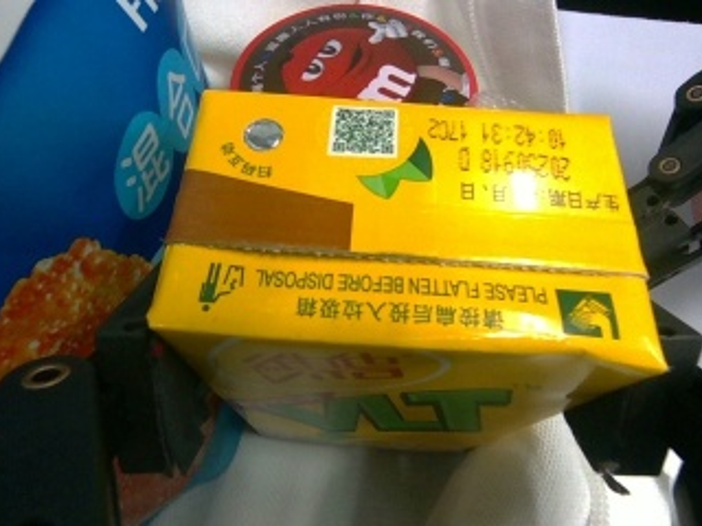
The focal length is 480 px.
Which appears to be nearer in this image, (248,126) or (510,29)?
(248,126)

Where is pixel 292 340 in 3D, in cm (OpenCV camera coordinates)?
(-0.7, 0.9, 5.3)

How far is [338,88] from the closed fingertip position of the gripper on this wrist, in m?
0.046

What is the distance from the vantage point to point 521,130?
2.57 inches

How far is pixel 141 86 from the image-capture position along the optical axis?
0.227 feet

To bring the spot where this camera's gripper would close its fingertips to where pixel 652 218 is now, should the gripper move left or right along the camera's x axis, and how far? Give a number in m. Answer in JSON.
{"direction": "right", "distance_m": 0.076}

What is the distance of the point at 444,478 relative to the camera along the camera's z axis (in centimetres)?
14.7

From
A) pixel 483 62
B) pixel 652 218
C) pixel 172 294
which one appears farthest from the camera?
pixel 483 62

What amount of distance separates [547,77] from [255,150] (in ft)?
0.364

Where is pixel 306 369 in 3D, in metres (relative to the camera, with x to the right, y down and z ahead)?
(-0.006, 0.014, 0.063)

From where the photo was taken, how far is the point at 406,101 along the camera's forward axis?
11.7 centimetres

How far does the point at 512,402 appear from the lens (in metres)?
0.074

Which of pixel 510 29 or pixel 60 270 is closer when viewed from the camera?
pixel 60 270

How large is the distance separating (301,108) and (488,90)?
10.5 centimetres

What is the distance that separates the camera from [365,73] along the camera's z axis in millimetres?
120

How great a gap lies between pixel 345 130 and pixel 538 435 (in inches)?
3.01

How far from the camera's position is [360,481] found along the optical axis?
0.480ft

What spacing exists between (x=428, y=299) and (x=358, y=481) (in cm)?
11.1

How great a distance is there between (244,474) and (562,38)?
0.803ft

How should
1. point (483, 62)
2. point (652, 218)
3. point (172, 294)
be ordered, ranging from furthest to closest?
point (483, 62), point (652, 218), point (172, 294)

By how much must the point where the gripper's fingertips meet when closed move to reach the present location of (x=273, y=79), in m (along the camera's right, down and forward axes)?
(-0.024, -0.048, 0.007)

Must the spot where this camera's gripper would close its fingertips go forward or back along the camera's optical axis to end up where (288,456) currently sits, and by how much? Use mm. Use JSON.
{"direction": "forward", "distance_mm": 36}

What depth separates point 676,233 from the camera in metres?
0.128

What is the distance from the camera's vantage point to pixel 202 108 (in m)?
0.066

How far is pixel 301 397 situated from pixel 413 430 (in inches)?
1.27

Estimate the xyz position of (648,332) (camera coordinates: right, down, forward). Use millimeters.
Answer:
(33, 8, 54)

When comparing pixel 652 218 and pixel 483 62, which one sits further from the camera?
pixel 483 62
